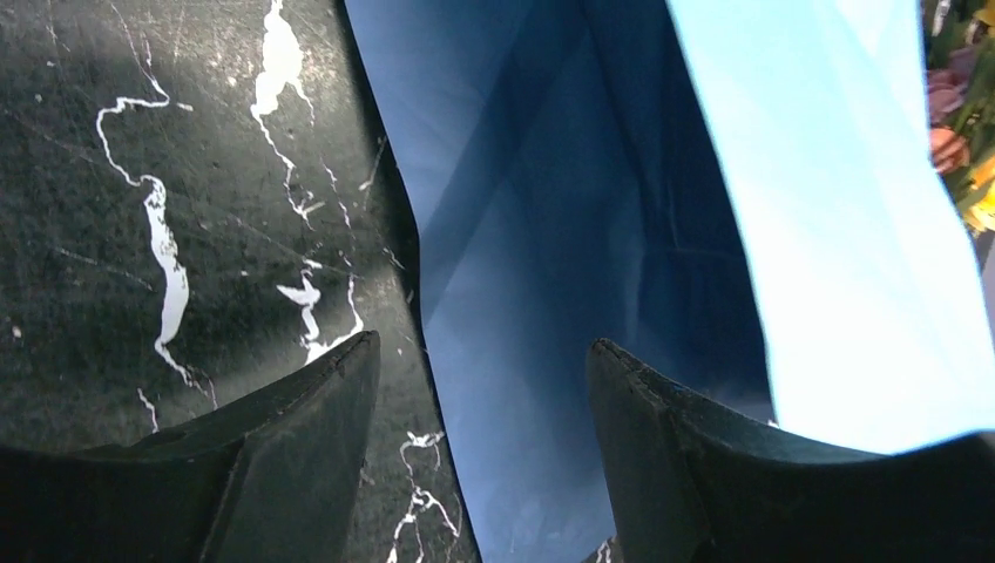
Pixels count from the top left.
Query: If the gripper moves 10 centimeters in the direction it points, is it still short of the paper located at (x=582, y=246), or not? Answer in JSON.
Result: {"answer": false}
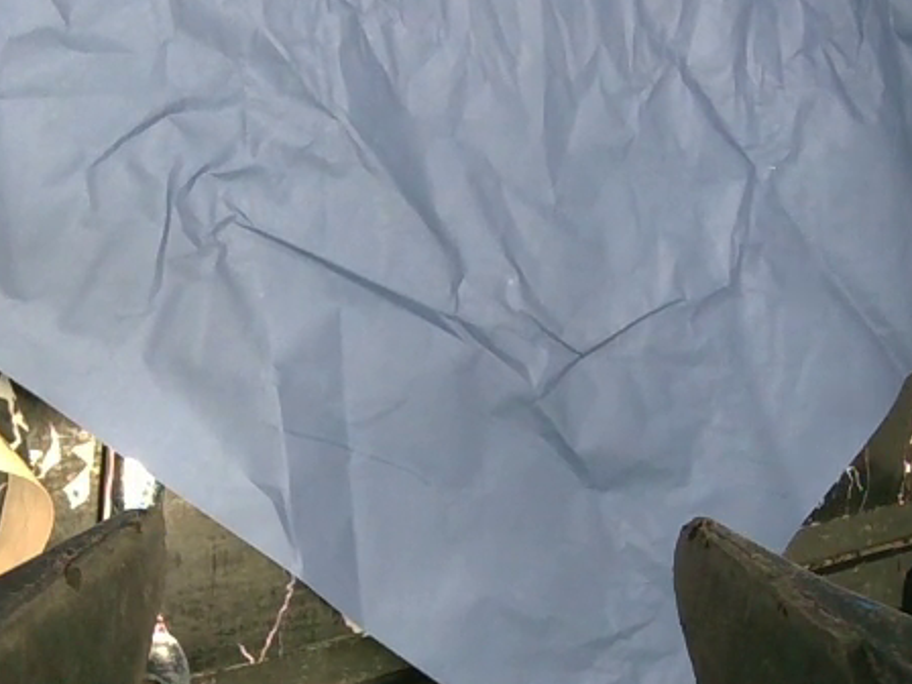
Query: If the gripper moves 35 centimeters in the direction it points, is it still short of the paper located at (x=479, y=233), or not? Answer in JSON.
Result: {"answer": false}
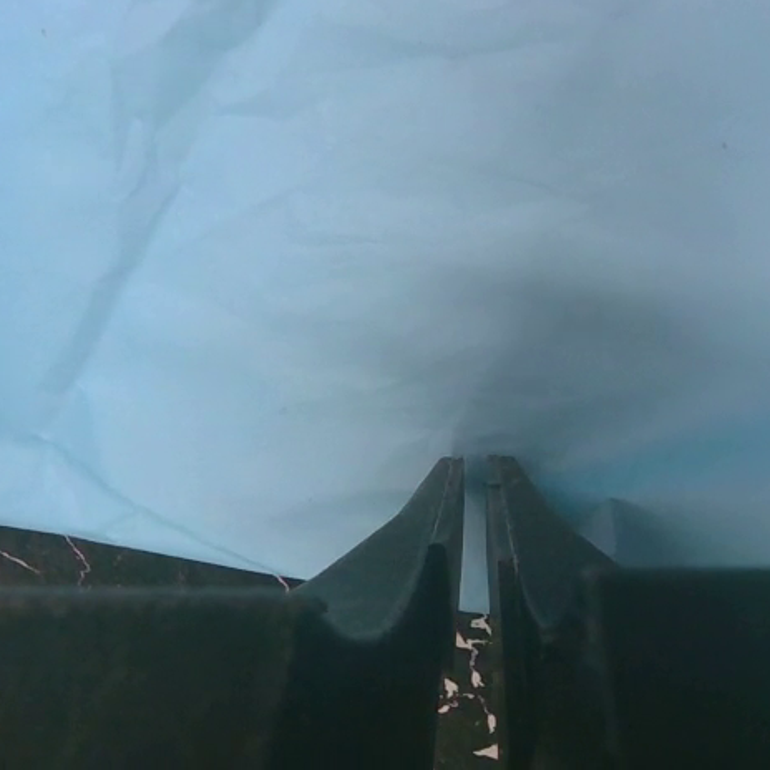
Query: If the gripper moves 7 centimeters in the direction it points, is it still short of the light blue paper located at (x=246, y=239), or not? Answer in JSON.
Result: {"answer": false}
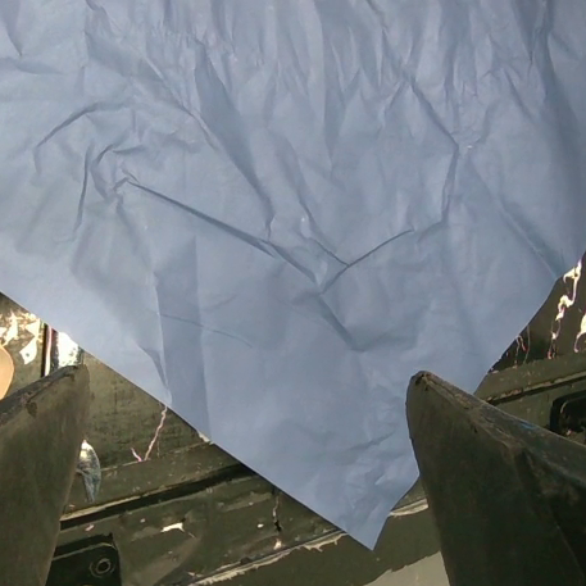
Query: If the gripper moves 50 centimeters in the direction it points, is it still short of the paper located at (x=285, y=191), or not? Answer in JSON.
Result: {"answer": false}
